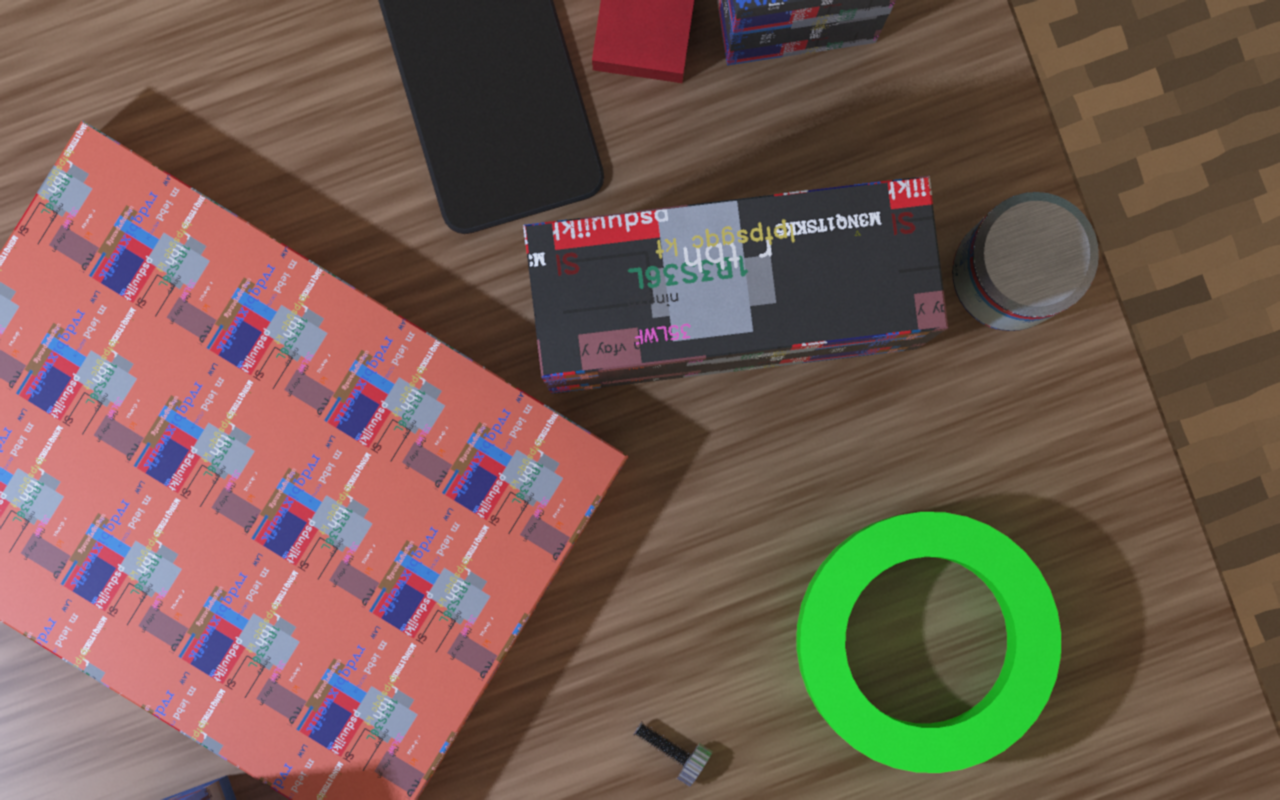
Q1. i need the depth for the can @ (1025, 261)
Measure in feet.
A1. 6

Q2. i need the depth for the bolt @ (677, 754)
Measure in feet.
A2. 6

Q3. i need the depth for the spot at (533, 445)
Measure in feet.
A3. 6

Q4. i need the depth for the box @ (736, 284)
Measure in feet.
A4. 6

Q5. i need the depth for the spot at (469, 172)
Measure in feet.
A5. 6

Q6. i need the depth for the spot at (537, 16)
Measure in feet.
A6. 6

